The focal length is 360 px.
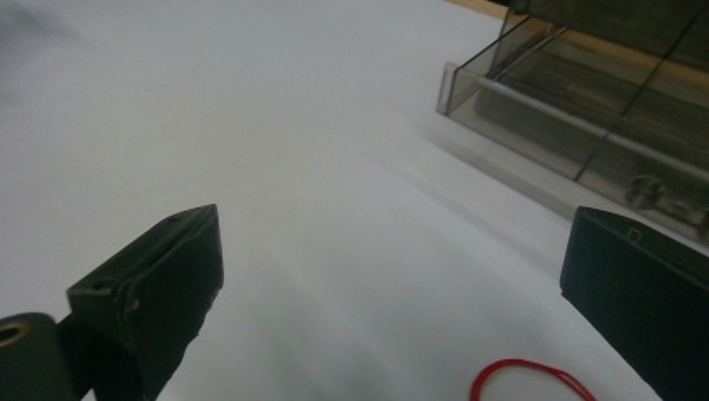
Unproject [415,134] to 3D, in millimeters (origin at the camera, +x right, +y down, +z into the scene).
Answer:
(41, -44, 244)

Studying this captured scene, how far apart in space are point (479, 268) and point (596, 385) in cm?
6.3

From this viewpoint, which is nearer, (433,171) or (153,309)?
(153,309)

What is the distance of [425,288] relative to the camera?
6.63 inches

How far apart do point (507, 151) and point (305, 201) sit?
136 millimetres

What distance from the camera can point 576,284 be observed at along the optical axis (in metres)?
0.08

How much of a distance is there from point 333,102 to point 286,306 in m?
0.16

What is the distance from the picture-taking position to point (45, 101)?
0.835 ft

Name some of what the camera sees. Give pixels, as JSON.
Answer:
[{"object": "red rubber band", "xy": [532, 378]}]

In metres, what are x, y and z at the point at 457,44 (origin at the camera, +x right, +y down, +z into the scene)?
(0.096, -0.145, 0.337)

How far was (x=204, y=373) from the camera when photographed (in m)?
0.14

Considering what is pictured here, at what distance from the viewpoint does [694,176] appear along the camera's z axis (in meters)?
0.14

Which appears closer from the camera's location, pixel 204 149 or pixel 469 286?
pixel 469 286

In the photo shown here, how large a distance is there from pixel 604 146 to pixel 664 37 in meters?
0.07

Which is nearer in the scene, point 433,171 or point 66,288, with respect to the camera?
point 66,288

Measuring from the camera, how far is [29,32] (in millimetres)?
321

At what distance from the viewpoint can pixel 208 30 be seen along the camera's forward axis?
0.34m

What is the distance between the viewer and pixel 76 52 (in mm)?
302
